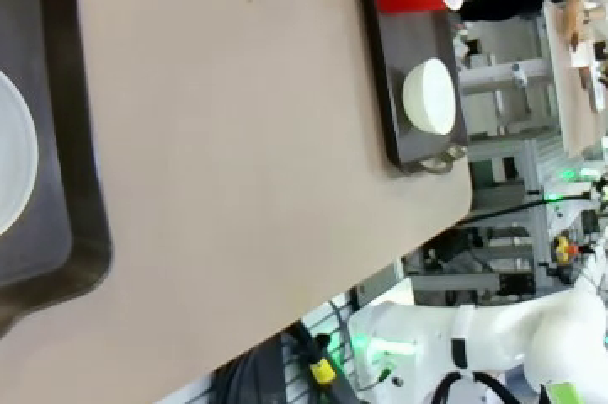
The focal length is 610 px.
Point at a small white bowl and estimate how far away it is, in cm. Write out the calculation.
Position in the image: (432, 105)
Endpoints: (430, 59), (430, 132)
Apparent span = 132 - 59 = 73 px
True span ≈ 10.6 cm
Depth = focal length * true span / apparent span = 610 * 10.6 / 73 = 88.6 cm
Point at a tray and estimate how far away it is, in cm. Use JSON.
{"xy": [405, 41], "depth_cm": 94.0}
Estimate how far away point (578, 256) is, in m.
2.399
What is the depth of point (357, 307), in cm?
105.1
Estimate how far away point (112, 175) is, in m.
0.463
